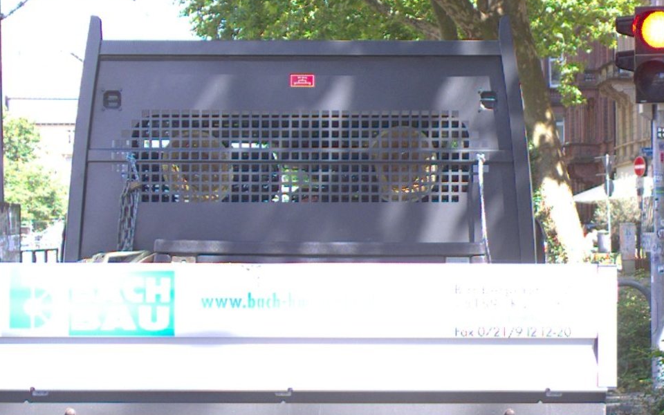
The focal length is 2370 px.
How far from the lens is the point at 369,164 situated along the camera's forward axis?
32.5 feet

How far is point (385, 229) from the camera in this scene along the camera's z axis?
392 inches

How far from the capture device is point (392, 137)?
9.96 meters

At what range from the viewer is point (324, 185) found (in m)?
9.91

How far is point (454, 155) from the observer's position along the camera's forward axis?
9998 mm

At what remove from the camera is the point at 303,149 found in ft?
32.6

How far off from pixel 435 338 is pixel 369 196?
2.48 meters

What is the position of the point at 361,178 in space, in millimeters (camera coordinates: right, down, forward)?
(123, -122, 9957)

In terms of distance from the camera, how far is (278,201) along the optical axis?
992cm

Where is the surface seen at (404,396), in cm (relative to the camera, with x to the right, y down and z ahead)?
(23, 59, 748)

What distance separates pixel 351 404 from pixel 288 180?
2.52 metres

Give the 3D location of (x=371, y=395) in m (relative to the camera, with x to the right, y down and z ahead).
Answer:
(0.12, 0.59, 7.47)

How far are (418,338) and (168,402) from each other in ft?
2.69

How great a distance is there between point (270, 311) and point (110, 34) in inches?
106

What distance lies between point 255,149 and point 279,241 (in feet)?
1.30

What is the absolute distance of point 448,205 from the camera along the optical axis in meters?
9.91

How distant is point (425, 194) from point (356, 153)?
1.21 ft

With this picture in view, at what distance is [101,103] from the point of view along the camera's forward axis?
990 centimetres
